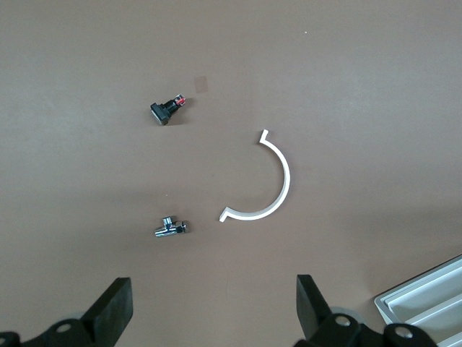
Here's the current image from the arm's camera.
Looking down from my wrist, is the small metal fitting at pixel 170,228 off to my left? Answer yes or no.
yes

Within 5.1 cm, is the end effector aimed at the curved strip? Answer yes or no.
yes

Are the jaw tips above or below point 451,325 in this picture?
In the picture, the jaw tips are above point 451,325.

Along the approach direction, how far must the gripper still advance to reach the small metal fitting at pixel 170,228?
That'd be 37.7 cm.

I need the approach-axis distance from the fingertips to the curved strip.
Roughly 36.7 cm ahead of the tips.

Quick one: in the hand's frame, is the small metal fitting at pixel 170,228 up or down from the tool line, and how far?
You'd move 7.1 cm down.

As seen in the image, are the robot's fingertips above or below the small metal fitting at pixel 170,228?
In the image, the robot's fingertips are below the small metal fitting at pixel 170,228.

